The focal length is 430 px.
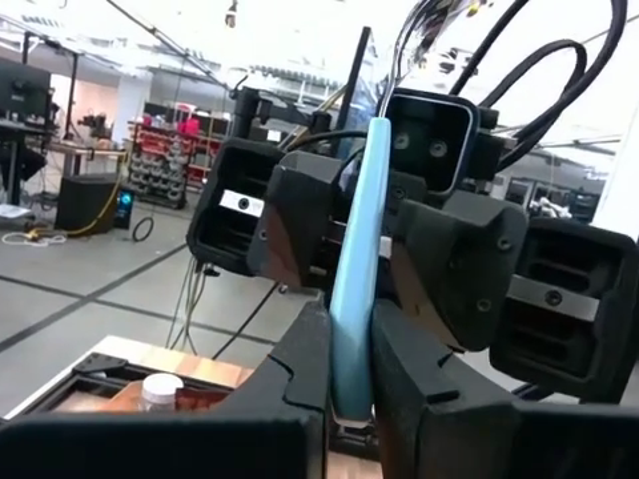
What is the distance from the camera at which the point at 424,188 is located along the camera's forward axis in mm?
210

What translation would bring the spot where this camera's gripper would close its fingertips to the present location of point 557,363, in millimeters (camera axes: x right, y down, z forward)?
(87, 28, 60)

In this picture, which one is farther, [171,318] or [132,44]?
[132,44]

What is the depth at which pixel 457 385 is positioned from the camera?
65 mm

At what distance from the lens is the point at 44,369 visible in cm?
213.9

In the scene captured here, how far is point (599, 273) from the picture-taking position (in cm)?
17.1

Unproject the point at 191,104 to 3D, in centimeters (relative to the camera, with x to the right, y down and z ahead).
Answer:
(-167.6, -175.5, 554.6)

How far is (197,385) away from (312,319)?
2.151 ft

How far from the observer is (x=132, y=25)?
520.5cm

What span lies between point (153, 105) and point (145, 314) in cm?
354.4

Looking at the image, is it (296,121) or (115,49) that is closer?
(296,121)

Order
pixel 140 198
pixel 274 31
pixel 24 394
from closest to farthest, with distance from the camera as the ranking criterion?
pixel 24 394
pixel 274 31
pixel 140 198

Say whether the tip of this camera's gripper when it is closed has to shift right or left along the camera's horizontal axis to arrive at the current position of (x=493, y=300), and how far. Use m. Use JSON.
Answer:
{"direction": "right", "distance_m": 0.058}

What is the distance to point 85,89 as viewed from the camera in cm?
522.7

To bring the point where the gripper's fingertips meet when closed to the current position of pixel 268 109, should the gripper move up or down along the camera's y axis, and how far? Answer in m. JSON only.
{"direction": "up", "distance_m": 0.354}

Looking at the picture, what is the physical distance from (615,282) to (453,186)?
0.249ft

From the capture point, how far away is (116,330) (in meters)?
2.684

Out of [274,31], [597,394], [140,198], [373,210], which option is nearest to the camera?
[373,210]

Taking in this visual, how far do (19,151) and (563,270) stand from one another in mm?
5069

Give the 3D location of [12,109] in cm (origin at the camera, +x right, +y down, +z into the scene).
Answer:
(-275.3, -116.4, 372.8)

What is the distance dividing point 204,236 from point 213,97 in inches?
226.79

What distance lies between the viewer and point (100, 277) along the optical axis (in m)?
3.416

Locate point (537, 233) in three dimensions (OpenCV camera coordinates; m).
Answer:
(0.090, -0.002, 0.181)

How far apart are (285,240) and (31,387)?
2.372 m

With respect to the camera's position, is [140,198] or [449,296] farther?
[140,198]

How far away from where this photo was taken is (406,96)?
0.210 metres

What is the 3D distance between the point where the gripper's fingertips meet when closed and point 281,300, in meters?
3.742
